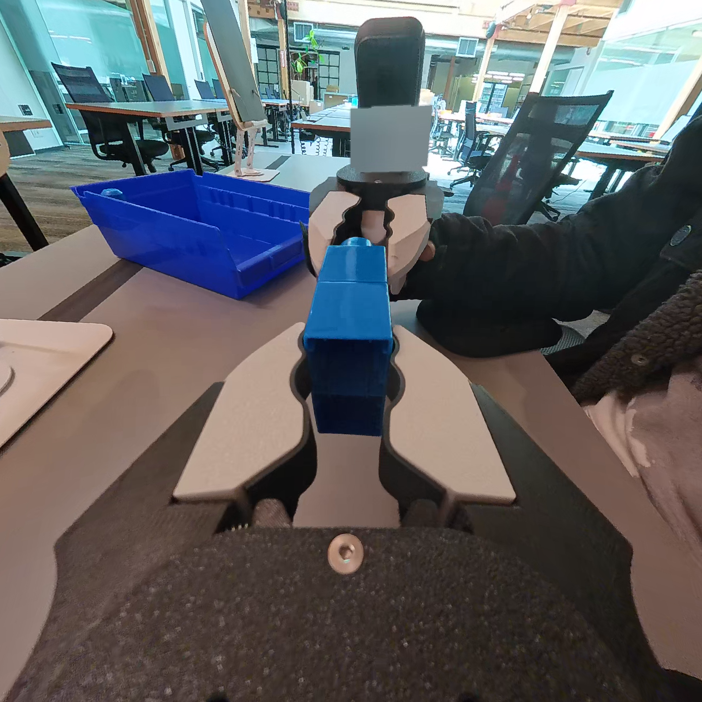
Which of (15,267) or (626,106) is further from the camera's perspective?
(626,106)

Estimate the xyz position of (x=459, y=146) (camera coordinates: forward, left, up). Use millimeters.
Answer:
(4873, -1800, 3385)

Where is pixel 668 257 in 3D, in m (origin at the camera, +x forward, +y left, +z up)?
(0.273, -0.295, 0.087)

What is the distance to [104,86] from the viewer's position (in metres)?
4.44

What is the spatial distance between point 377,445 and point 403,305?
237 millimetres

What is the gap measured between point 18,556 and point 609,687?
28.4 centimetres

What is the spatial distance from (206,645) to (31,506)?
0.857 feet

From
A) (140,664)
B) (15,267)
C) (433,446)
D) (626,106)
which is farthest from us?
(626,106)

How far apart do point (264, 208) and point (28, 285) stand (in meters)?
0.36

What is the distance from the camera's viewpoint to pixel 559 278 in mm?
353

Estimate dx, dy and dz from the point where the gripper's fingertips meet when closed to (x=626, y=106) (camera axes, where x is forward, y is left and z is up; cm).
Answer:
(437.4, -423.3, 373.4)

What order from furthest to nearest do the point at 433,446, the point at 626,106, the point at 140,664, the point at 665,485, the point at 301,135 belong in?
the point at 626,106
the point at 301,135
the point at 665,485
the point at 433,446
the point at 140,664

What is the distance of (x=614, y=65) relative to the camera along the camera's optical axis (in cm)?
474.0

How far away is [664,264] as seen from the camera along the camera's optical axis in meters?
0.28

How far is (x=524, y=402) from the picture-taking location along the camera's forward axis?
299 millimetres

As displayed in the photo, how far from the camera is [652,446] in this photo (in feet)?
0.81

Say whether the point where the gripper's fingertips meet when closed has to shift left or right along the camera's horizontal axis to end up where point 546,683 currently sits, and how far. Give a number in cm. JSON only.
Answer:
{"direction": "right", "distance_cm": 2.6}

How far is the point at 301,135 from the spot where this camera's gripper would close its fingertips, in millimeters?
3225

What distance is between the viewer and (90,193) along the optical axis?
0.40 meters

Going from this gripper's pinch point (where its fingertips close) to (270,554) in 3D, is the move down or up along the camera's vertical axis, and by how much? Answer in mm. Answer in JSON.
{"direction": "down", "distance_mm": 43}

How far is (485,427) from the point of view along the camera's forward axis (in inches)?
3.07

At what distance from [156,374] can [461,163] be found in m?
5.07

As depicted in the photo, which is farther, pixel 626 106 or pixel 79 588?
pixel 626 106

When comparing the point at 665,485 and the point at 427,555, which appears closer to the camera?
the point at 427,555

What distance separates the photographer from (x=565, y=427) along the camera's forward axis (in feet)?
0.91

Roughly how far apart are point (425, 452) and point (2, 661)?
0.793 feet

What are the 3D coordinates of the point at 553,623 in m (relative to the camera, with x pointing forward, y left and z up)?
(0.042, -0.029, -0.039)
